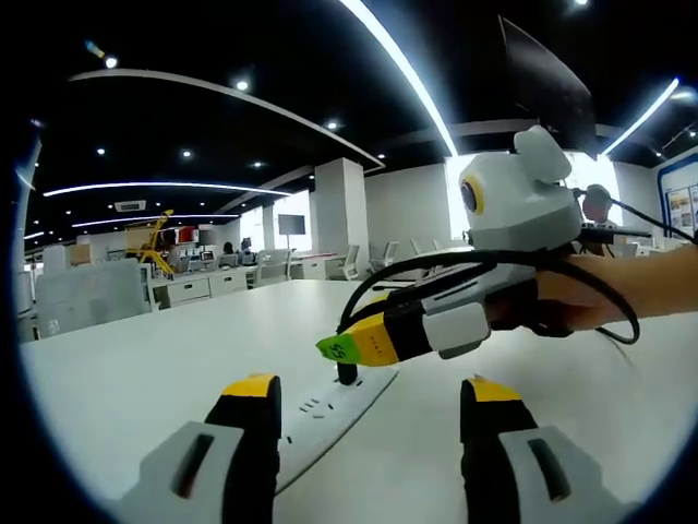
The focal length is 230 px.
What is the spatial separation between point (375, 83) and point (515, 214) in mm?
3051

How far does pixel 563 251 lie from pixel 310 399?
20.3 cm

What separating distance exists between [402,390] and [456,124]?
4066 mm

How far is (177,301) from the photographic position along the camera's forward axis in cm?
139.8

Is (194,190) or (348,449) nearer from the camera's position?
(348,449)

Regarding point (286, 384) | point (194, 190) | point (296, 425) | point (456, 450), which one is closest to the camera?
point (456, 450)

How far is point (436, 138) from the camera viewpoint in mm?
3593

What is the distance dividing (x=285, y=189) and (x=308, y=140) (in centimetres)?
266.0

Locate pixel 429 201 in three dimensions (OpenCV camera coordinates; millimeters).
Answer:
(1353, -1435, 4689)

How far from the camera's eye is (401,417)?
0.134 metres

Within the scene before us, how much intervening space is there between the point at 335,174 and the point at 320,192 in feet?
1.639

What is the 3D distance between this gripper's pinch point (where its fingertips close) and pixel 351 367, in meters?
0.057

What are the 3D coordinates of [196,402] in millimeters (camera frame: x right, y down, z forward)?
(-146, 116, 133)

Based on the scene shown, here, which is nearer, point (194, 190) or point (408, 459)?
point (408, 459)

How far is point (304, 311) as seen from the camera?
430 millimetres

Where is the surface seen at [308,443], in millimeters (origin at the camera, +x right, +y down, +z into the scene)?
(-36, 107, 108)

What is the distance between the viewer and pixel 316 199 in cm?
436.9

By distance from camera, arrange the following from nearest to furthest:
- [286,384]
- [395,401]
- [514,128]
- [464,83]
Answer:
[395,401]
[286,384]
[464,83]
[514,128]

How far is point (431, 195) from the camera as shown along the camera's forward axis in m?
4.644

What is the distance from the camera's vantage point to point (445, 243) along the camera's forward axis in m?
4.614

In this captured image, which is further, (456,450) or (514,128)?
(514,128)

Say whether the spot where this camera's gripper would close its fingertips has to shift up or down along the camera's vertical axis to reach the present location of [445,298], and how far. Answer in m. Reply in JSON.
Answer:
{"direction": "up", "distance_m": 0.034}

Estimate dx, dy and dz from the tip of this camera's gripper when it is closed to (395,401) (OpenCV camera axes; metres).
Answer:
(0.025, 0.051, 0.029)

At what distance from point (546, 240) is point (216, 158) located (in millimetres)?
4798

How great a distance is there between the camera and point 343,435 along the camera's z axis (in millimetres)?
119

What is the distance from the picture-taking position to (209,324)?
1.143ft

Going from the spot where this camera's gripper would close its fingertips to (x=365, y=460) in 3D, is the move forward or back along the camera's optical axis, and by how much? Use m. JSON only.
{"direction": "back", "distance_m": 0.027}
